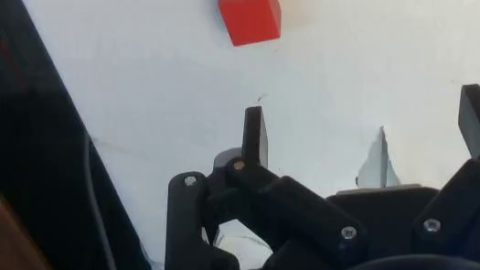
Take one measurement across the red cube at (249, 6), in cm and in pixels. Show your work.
Actual size ≈ 5.6 cm
Opposite edges: (221, 13), (278, 1)
Apparent size = √((278 − 221)² + (13 − 1)²) = 58 px
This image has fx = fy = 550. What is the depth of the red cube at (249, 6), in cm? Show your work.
Distance from the camera = focal length × actual size / apparent size = 550 × 5.6 / 58 = 53.1 cm
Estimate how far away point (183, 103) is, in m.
0.679
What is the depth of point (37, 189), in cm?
125.4
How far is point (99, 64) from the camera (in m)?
0.637
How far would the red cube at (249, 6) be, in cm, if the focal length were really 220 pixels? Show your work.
Distance from the camera = focal length × actual size / apparent size = 220 × 5.6 / 58 = 21.2 cm
